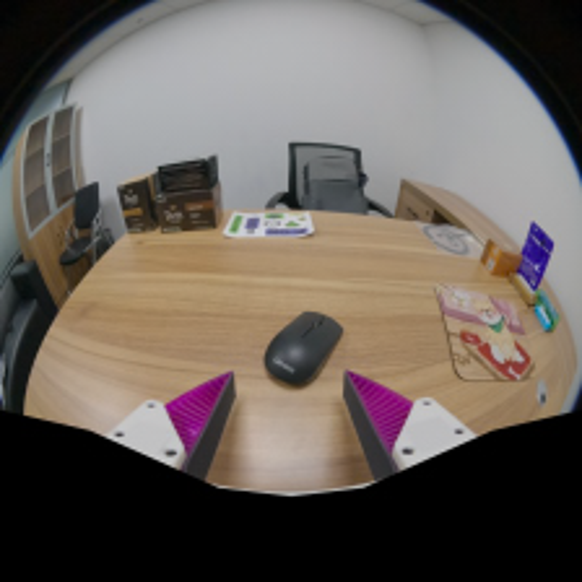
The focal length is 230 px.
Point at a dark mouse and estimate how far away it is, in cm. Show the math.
Pixel: (300, 349)
Edges: (280, 332), (324, 361)
Apparent size = √((324 − 280)² + (361 − 332)²) = 53 px
Actual size ≈ 5.5 cm
Distance from the camera = focal length × actual size ÷ apparent size = 230 × 5.5 ÷ 53 = 23.9 cm
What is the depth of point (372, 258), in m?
0.422
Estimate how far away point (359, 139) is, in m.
1.319
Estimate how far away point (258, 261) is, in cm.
40.0
